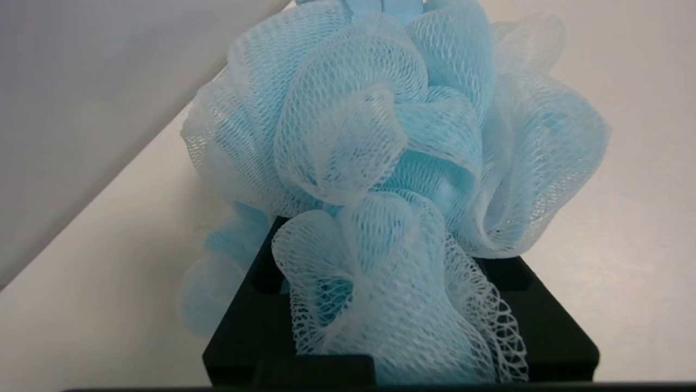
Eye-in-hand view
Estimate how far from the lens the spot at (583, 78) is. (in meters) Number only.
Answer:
0.168
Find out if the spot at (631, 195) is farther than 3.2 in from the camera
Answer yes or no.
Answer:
yes
